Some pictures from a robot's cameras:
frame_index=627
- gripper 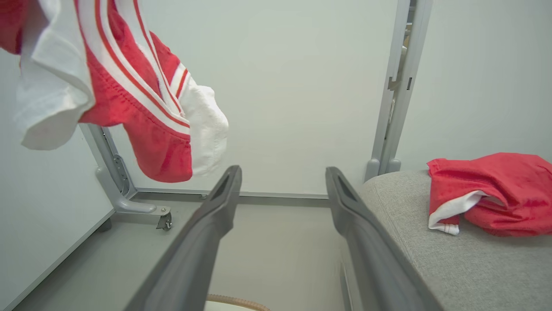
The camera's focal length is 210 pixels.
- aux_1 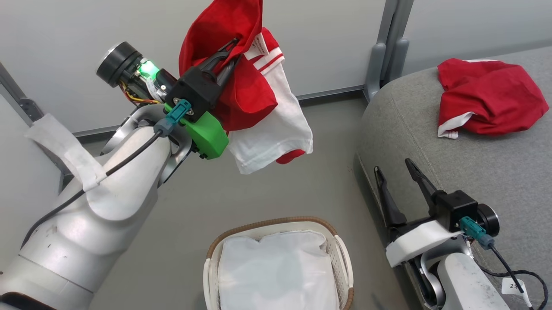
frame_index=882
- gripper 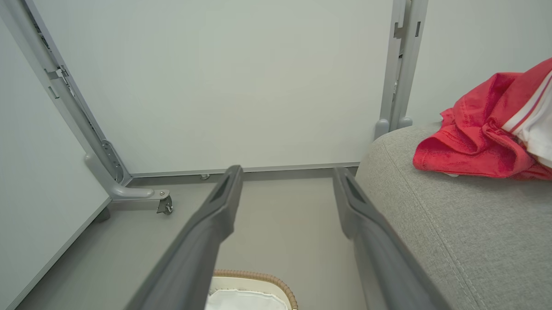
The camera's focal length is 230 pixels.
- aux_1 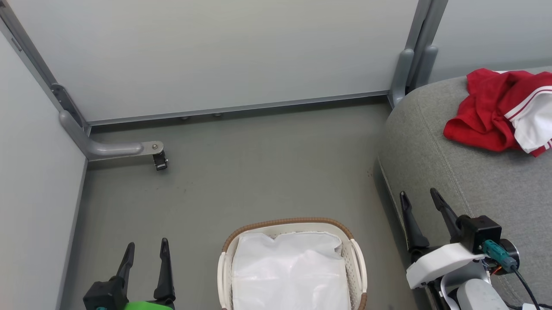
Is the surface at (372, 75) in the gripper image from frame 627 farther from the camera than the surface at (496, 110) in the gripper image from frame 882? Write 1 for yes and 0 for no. 1
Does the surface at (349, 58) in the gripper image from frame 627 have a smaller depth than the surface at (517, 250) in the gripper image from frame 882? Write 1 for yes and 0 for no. 0
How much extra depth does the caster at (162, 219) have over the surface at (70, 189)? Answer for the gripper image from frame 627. roughly 16.5 cm
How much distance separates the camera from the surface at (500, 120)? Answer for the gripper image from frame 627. roughly 62.0 cm
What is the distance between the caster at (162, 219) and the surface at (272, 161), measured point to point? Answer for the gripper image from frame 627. roughly 48.4 cm
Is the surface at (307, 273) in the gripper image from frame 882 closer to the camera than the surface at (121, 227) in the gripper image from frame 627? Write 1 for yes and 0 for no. 1
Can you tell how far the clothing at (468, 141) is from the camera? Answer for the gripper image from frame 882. roughly 27.6 cm
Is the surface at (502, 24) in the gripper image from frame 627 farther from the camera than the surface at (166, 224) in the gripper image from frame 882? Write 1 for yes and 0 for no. 0
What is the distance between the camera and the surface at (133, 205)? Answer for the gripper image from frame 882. roughly 87.5 cm
